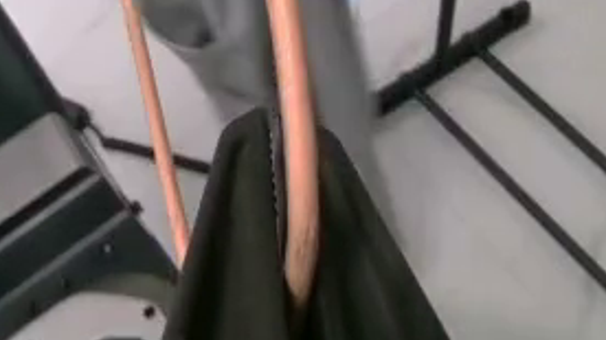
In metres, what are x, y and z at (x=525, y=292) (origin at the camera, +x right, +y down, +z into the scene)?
(0.335, 0.188, 1.144)

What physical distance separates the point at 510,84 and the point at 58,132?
1.015 m

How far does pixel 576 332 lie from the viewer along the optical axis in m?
1.112

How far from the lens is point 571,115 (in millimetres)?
1281

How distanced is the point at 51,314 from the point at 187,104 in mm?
954

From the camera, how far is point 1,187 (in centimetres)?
42.7

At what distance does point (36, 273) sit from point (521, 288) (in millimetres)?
883

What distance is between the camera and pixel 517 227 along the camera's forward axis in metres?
1.193

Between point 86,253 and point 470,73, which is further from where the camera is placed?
point 470,73

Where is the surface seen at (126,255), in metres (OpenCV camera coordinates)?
(-0.110, 0.052, 0.429)

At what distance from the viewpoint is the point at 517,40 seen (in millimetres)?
1358

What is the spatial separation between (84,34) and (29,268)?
1.098 metres

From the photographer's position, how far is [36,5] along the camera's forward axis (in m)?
1.471

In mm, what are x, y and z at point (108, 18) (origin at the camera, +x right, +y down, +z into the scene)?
(-411, -319, 1441)

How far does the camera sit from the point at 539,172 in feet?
4.047

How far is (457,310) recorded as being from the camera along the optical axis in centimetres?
113.5

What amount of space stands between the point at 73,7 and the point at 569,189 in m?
1.026

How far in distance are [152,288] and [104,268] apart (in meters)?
0.038

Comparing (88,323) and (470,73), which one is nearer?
(88,323)

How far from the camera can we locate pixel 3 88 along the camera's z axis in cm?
46.5
